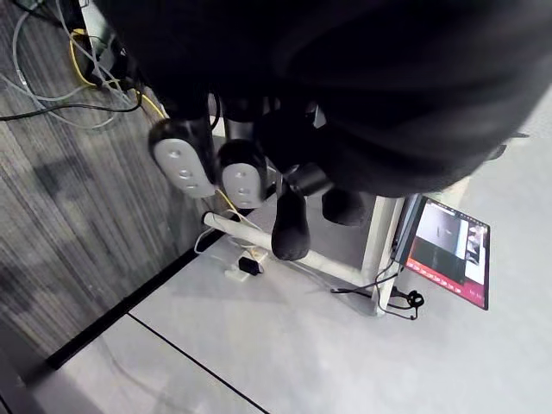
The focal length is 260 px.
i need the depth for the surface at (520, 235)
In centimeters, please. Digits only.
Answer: 104.1
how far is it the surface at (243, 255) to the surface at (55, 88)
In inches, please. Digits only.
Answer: 27.3
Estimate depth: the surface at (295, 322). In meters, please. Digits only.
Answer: 0.777
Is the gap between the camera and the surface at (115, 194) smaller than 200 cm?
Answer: yes
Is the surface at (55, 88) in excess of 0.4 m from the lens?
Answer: yes
